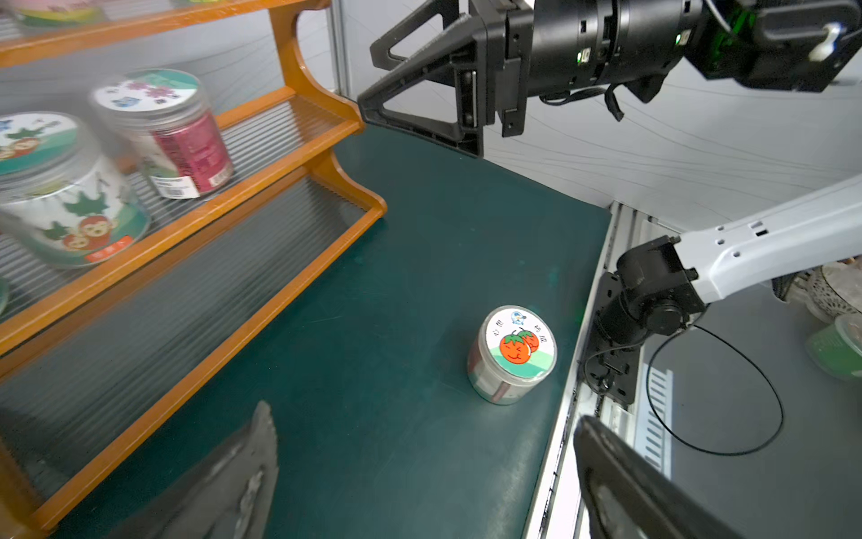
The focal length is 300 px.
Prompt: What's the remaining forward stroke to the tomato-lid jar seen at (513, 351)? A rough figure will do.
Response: 19 cm or so.

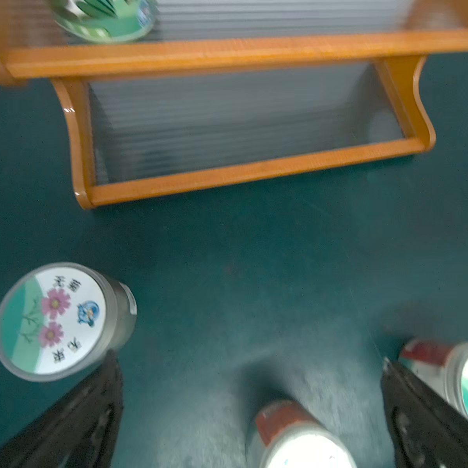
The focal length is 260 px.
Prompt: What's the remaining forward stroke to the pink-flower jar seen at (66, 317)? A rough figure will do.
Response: 9 cm or so.

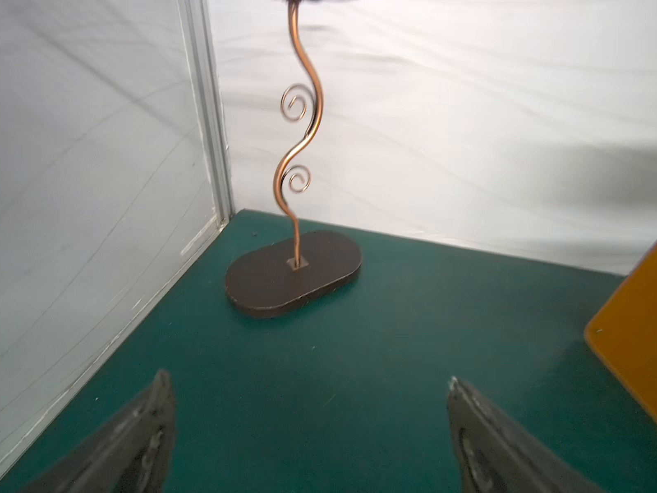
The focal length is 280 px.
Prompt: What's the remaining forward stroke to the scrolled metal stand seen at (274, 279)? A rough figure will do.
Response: 26 cm or so.

